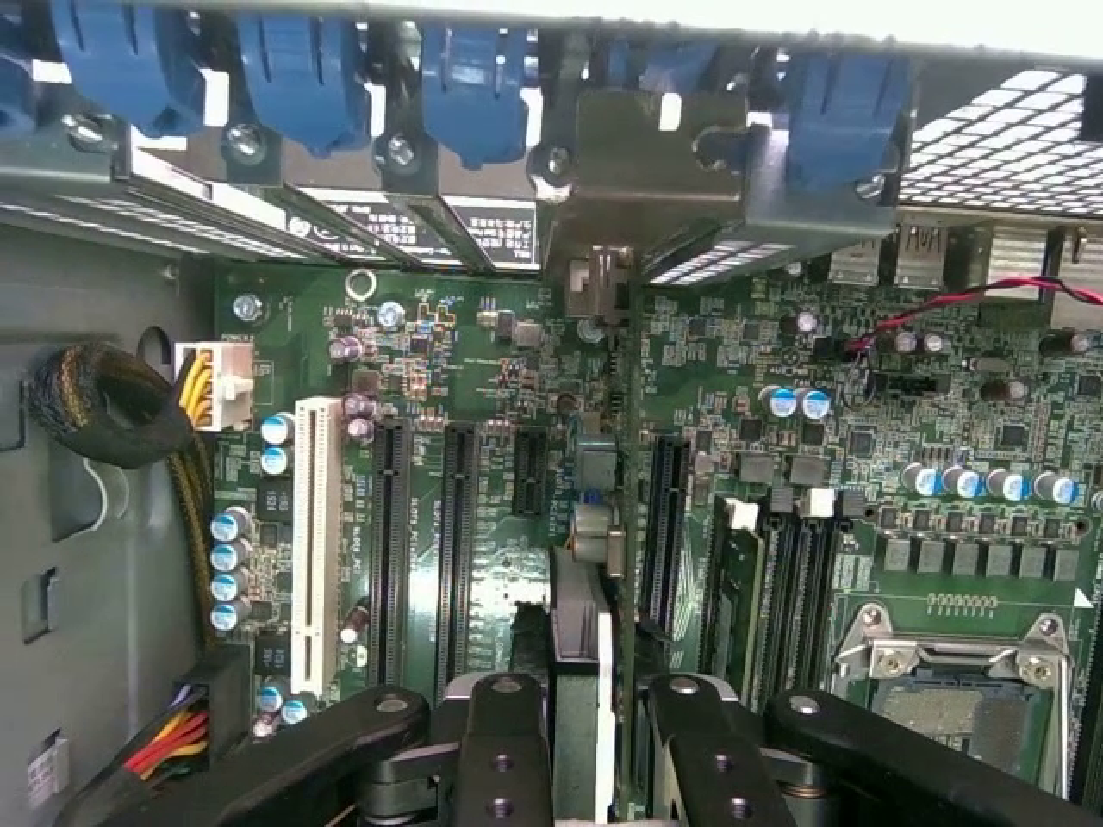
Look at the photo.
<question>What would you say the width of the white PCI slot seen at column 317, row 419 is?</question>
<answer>1.3 cm</answer>
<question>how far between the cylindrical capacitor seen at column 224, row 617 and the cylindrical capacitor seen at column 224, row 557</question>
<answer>1.8 cm</answer>
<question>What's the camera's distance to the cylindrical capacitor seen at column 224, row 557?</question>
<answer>19.8 cm</answer>
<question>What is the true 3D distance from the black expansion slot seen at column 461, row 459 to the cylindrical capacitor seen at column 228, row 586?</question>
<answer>7.8 cm</answer>
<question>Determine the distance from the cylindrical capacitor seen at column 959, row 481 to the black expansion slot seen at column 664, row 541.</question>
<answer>8.8 cm</answer>
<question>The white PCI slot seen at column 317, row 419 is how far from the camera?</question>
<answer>18.8 cm</answer>
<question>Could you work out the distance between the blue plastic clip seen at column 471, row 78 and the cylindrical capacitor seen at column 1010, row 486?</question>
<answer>20.0 cm</answer>
